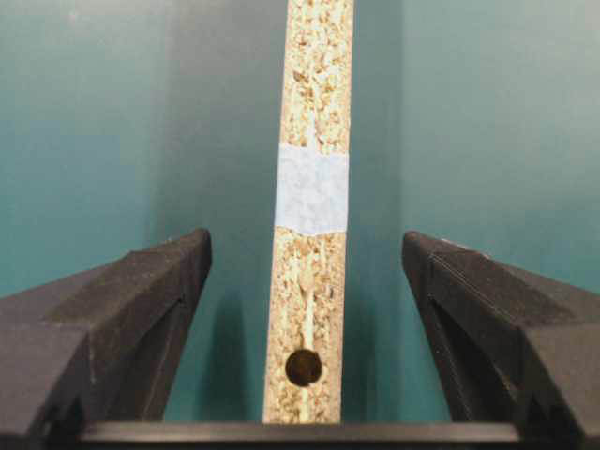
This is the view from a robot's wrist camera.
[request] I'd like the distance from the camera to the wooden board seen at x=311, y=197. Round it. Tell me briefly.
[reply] That's 0.11 m.
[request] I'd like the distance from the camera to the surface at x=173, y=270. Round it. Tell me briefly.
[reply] That's 0.12 m.
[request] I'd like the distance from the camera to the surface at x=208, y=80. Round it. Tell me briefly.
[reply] That's 0.17 m.
